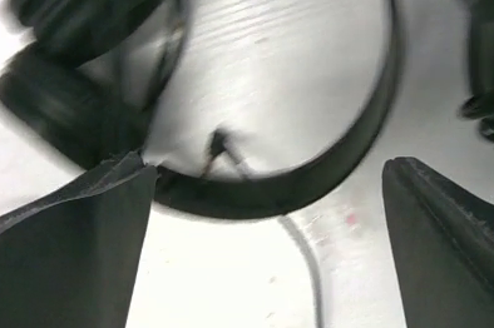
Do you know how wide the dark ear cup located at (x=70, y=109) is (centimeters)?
around 2.9 cm
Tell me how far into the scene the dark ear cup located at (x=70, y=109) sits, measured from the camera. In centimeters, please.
around 21.6 cm
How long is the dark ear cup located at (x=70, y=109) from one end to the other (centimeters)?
around 6.0 cm
